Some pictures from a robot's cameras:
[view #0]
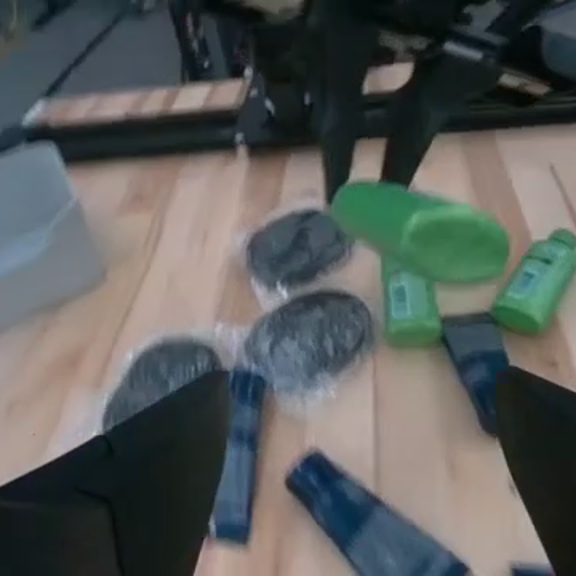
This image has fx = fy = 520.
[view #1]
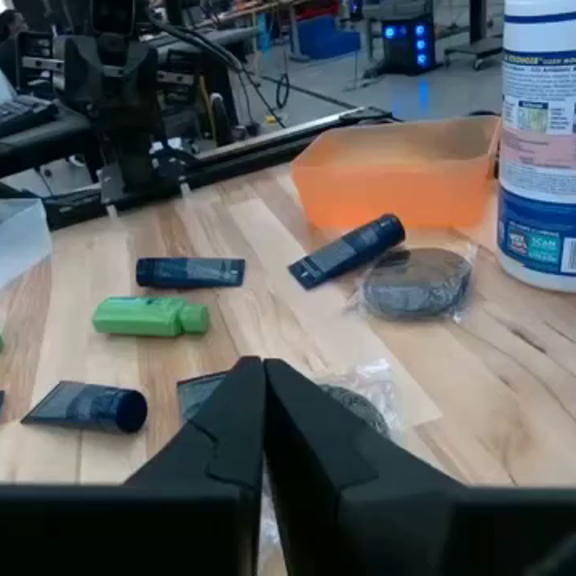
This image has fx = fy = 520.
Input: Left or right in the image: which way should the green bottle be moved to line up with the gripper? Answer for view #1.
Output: Right.
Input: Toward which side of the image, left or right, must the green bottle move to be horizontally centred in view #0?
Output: Left.
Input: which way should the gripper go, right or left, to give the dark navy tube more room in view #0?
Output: Right.
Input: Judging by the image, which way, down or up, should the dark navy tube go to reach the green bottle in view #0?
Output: Up.
